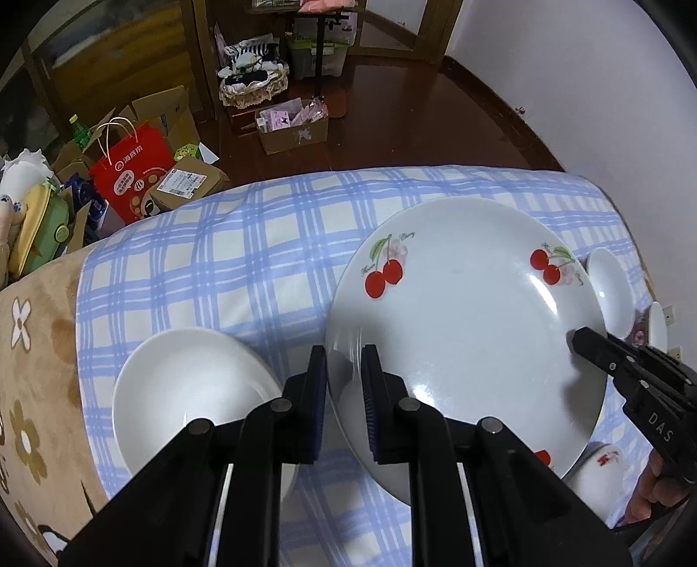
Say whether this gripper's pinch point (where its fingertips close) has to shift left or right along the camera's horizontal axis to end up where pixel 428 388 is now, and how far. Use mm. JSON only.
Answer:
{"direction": "right", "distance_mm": 46}

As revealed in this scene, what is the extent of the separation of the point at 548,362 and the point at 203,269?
0.902ft

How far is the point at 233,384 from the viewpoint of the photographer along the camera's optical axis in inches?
6.60

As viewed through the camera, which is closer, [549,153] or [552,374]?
[552,374]

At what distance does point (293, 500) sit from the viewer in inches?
6.06

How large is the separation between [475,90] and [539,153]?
2.079ft

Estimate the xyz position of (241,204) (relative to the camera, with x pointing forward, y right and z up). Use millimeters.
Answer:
(239, -100, 77)

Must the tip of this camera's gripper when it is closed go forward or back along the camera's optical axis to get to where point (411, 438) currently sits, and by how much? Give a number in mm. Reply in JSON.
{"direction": "back", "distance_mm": 65}

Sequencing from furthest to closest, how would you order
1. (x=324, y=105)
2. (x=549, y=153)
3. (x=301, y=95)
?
1. (x=549, y=153)
2. (x=301, y=95)
3. (x=324, y=105)

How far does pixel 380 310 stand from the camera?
14.4 centimetres

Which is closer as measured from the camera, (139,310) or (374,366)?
(374,366)

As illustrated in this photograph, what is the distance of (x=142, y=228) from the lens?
22.1cm

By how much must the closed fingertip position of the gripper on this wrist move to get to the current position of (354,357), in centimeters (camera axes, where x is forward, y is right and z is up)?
(-0.6, 0.5, 0.0)

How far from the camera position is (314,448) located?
0.214ft

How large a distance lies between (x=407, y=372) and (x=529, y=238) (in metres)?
0.121

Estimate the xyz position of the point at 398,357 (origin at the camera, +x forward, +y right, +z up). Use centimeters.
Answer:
(13.9, 2.9, -3.9)

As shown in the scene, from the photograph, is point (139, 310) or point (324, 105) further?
point (324, 105)

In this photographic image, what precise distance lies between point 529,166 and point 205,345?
1.544m

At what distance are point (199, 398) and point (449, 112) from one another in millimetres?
1520

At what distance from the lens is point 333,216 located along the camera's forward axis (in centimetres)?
23.0

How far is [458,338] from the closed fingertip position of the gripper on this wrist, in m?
0.070

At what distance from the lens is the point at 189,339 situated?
0.146 m

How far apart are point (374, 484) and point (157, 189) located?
0.732 m

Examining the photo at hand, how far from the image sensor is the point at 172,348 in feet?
0.477

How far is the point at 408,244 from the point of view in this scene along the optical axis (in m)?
0.151

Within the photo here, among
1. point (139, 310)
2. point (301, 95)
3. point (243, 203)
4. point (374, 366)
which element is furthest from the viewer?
point (301, 95)

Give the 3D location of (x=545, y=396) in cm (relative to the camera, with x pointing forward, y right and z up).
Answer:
(12.9, 13.2, -7.3)
